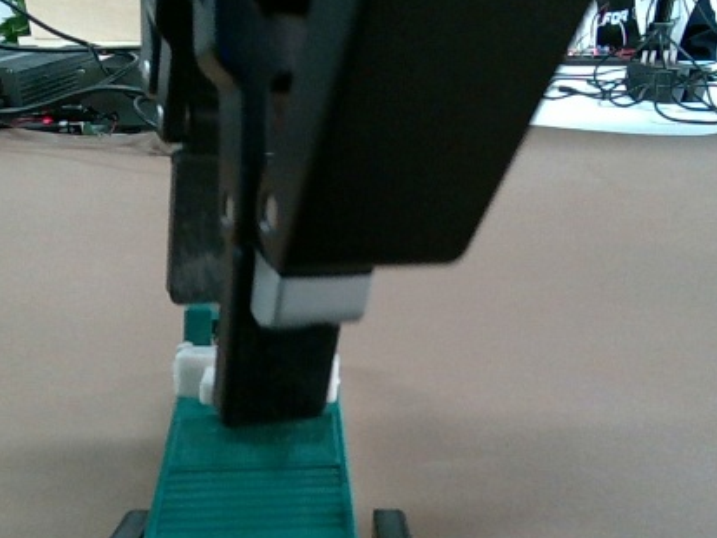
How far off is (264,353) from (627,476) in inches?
4.66

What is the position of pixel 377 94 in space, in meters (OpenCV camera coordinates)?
(0.002, -0.024, 0.096)

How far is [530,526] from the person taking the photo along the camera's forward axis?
174mm

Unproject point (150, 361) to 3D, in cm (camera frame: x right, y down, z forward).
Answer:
(-7.8, 3.5, 24.7)

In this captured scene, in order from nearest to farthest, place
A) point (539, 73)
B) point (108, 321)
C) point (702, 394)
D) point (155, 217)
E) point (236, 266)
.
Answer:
point (539, 73) < point (236, 266) < point (702, 394) < point (108, 321) < point (155, 217)

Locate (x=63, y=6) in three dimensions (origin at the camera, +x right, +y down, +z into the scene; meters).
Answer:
(-0.470, -0.418, 1.072)

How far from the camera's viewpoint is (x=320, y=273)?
11.5 cm

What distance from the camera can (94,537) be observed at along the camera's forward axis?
6.47 inches

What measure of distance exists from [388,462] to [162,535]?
84mm

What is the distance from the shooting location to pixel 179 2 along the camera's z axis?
152 millimetres

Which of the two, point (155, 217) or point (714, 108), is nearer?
point (155, 217)

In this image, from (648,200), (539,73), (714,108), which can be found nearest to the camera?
(539,73)

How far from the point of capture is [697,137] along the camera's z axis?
620 millimetres

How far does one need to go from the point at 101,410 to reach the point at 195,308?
0.217 ft

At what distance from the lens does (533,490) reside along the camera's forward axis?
187 millimetres

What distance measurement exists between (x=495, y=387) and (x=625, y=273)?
5.30 inches

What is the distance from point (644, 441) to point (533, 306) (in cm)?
9.7

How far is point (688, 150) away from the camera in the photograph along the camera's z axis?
57.8 centimetres

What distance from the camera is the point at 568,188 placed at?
1.546 ft

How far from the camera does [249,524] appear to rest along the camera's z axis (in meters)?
0.131

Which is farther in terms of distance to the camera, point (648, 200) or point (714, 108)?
point (714, 108)

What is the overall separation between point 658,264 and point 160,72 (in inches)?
10.74

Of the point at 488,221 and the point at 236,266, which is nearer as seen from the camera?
the point at 236,266
